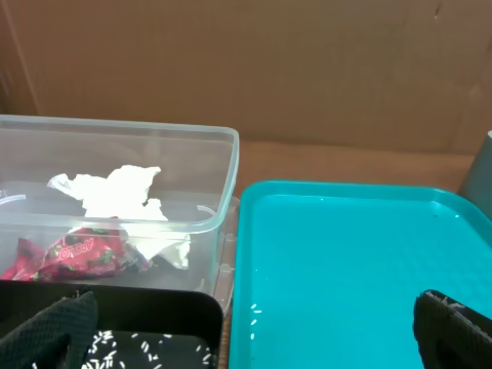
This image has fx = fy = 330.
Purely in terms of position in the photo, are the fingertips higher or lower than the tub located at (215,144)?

Lower.

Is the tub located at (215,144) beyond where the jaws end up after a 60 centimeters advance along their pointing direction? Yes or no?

No.

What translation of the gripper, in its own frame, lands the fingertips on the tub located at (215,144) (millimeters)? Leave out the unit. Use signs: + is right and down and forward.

(-47, 52, 288)

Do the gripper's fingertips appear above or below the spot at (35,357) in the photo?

Above.

